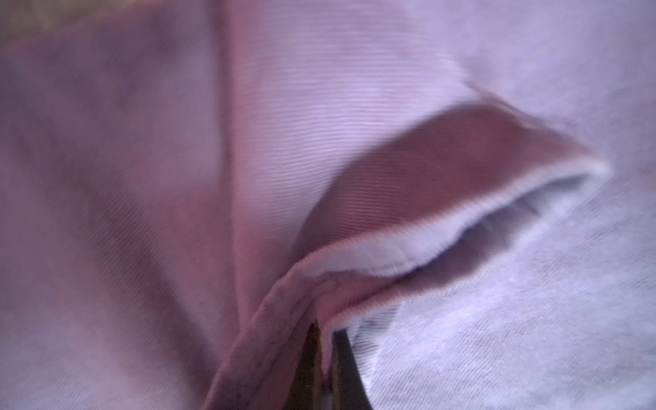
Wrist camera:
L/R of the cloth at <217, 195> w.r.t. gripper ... Left.
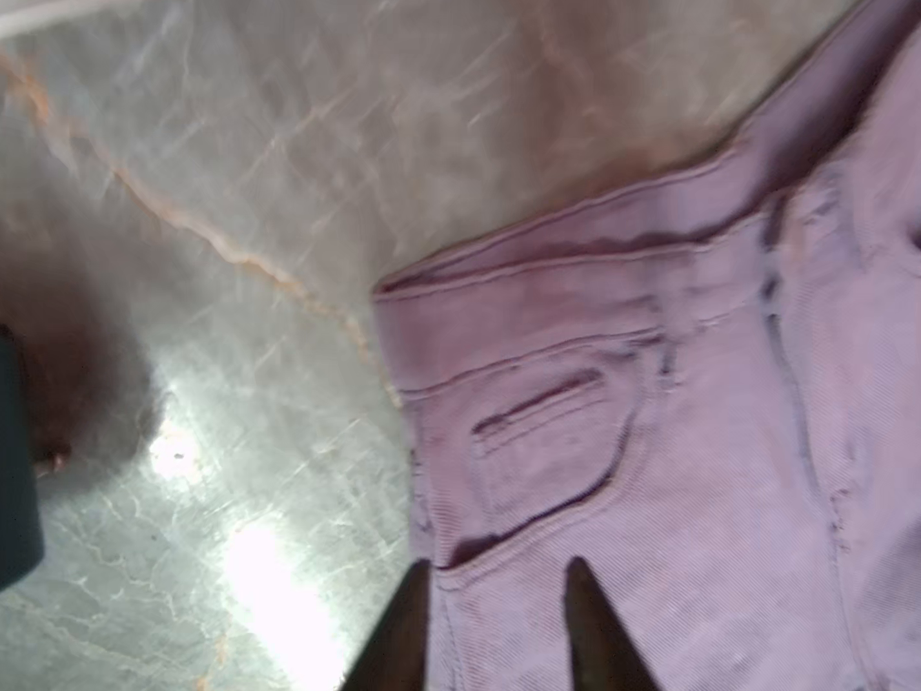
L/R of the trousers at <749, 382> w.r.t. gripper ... Right.
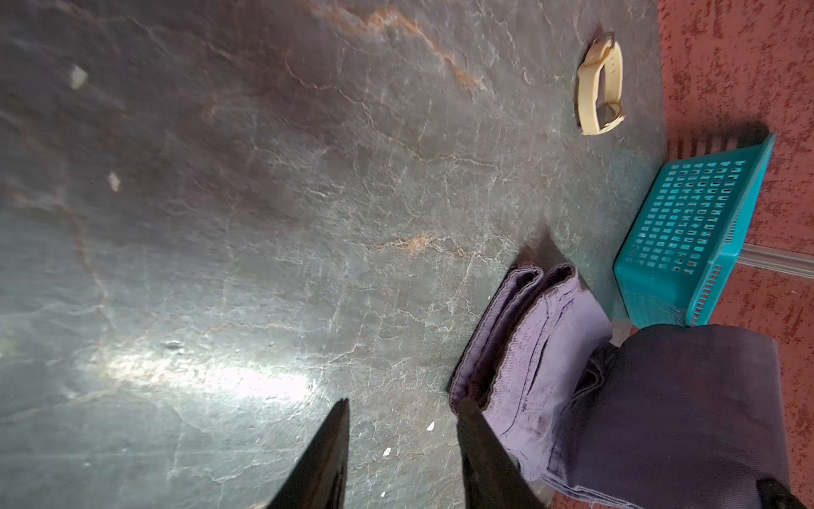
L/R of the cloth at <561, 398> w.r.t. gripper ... Right.
